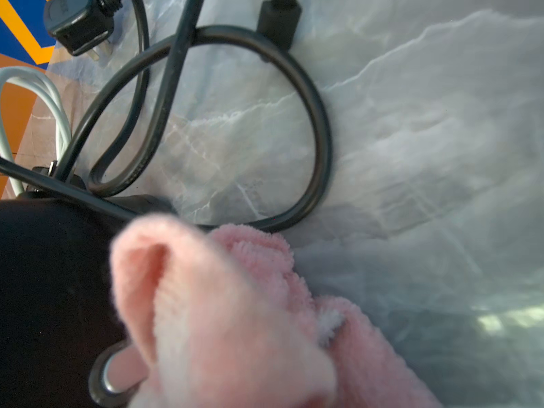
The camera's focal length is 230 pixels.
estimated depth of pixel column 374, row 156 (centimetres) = 9
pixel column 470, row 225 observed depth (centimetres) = 7
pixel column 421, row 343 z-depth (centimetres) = 8
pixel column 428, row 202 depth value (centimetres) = 8
